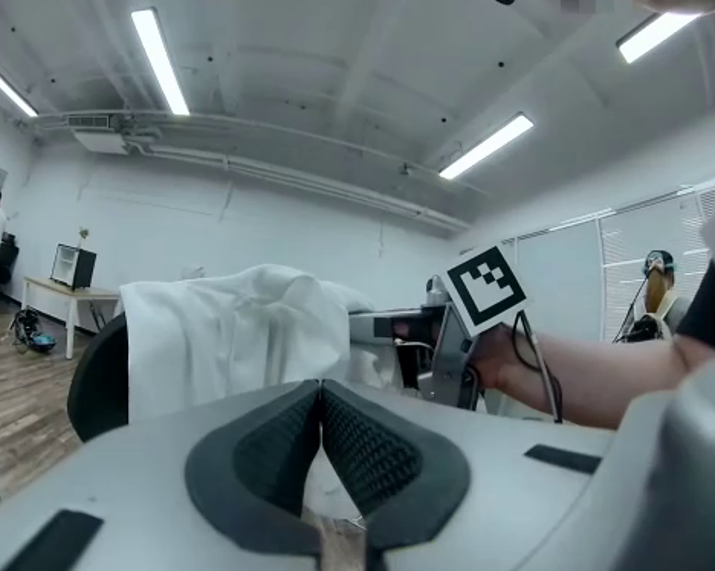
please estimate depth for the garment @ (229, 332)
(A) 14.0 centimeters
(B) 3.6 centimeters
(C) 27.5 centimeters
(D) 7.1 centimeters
(A) 14.0 centimeters

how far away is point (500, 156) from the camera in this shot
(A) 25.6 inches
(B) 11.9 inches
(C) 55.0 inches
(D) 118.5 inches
(D) 118.5 inches

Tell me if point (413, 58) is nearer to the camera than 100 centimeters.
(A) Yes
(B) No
(B) No

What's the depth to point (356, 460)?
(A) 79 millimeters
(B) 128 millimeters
(A) 79 millimeters

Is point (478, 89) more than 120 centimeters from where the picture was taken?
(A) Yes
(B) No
(A) Yes

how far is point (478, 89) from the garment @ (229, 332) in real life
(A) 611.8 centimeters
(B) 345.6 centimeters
(B) 345.6 centimeters

